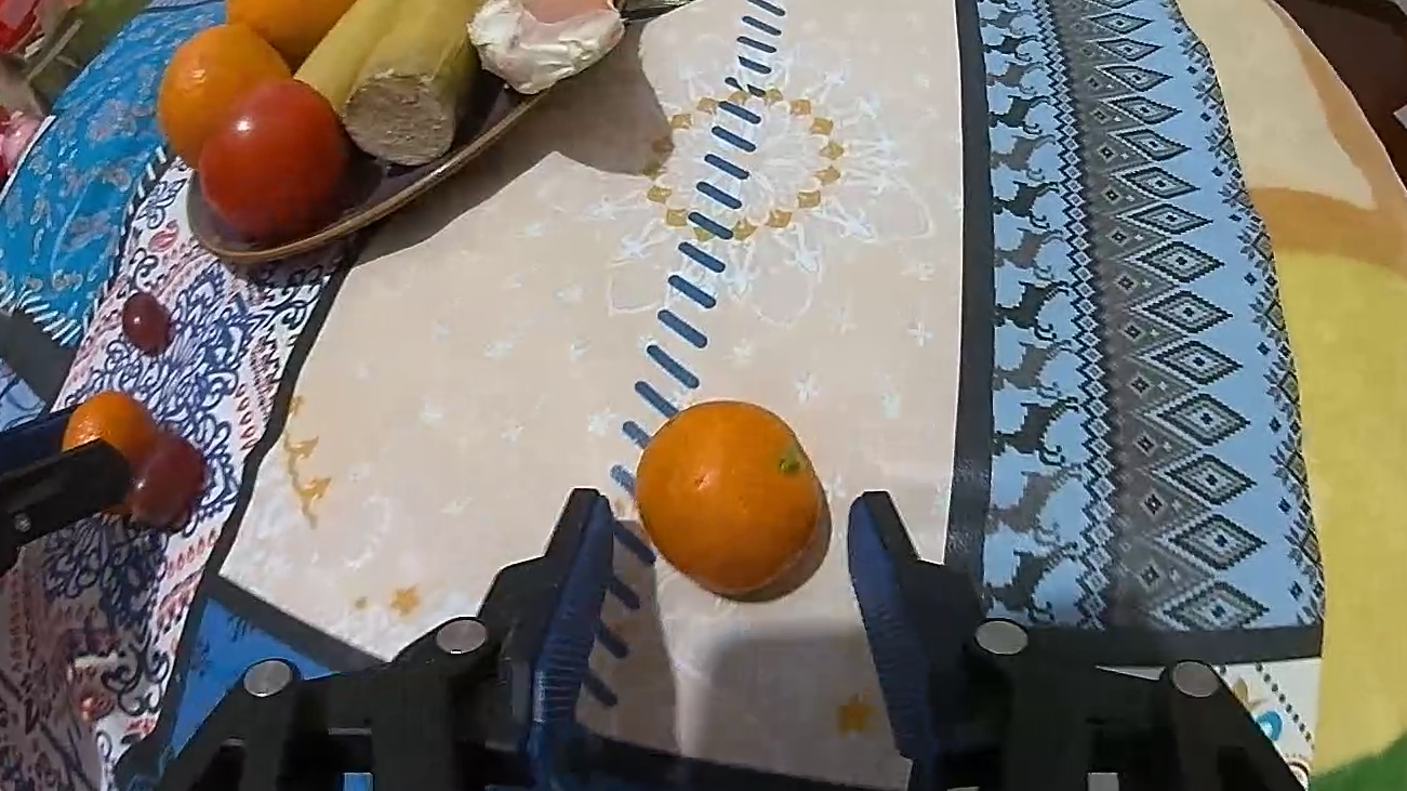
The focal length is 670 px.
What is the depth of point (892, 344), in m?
0.142
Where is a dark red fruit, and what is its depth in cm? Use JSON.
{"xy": [151, 338], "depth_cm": 17.5}
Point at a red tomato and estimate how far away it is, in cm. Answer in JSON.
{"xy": [271, 167], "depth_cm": 15.2}
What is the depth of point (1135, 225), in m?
0.147
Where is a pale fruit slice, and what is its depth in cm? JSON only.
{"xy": [548, 25], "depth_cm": 15.1}
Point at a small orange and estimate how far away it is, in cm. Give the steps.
Location: (729, 493)
Endpoints: (671, 419), (786, 573)
Size in the image = √((786 - 671)² + (573 - 419)²) = 192 px
True size ≈ 3.3 cm
Depth = focal length × true size / size in the image = 670 × 3.3 / 192 = 11.5 cm
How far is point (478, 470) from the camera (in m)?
0.139
